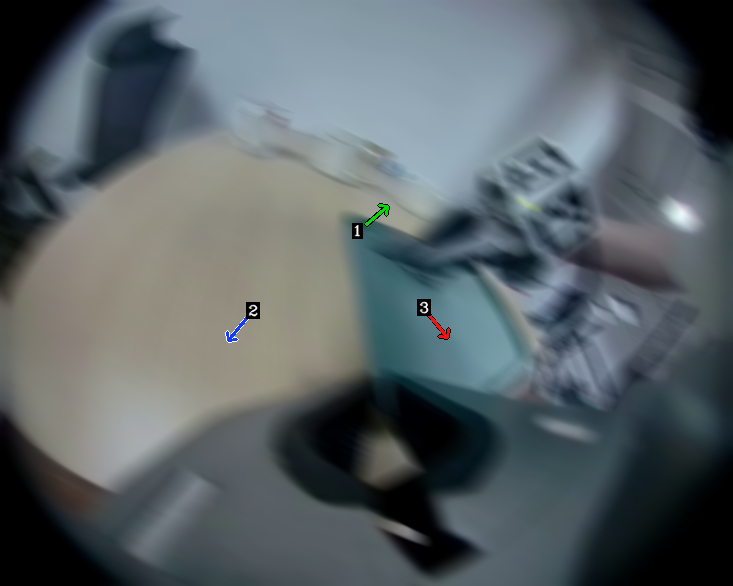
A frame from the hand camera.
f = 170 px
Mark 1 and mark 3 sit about 303 mm from each other.
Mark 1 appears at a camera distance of 359 mm.
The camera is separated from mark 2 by 80 mm.
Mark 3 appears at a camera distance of 181 mm.
